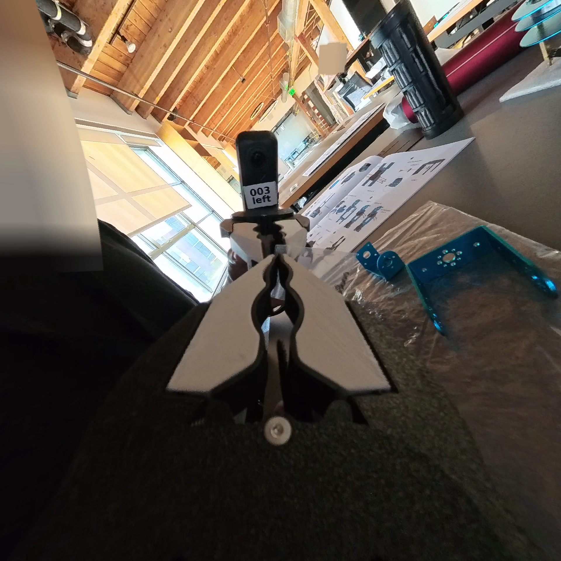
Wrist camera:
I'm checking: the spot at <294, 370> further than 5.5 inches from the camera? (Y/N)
N
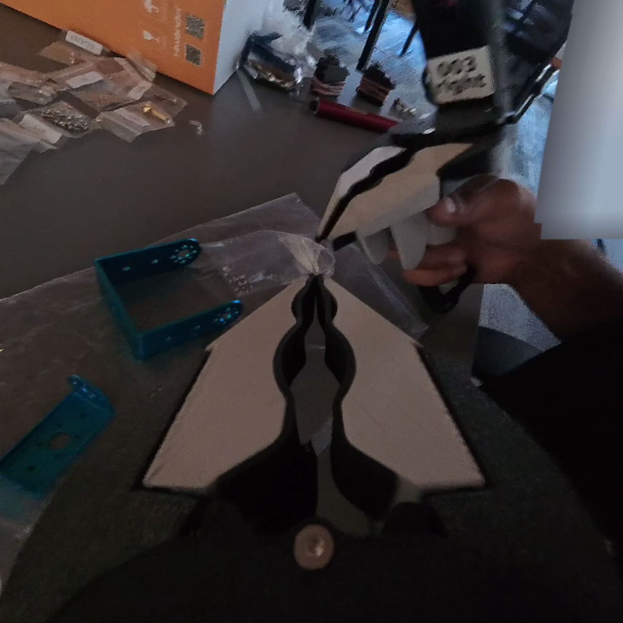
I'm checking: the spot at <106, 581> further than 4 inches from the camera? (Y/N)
N
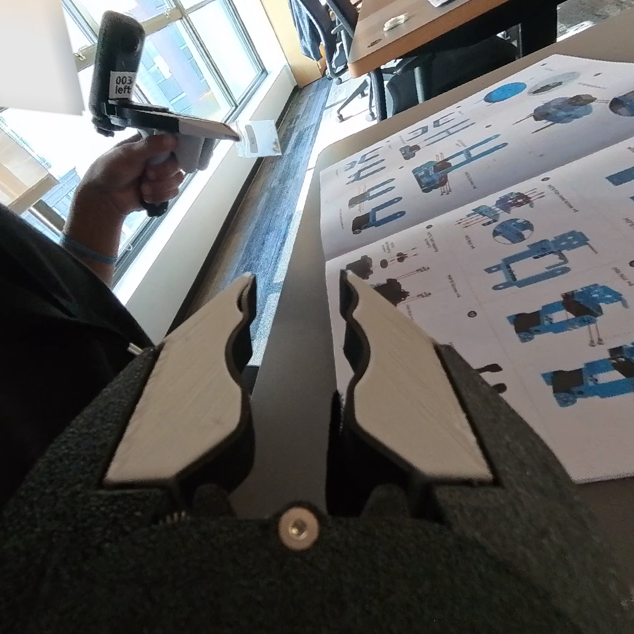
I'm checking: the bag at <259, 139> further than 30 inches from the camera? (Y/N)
N
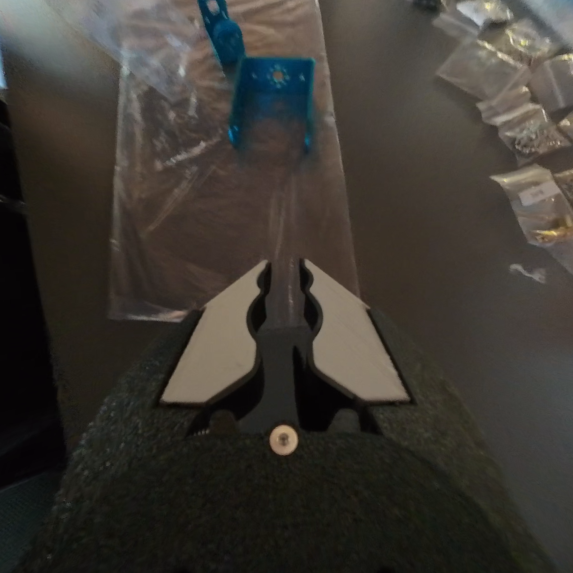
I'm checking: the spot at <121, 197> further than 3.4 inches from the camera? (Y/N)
Y
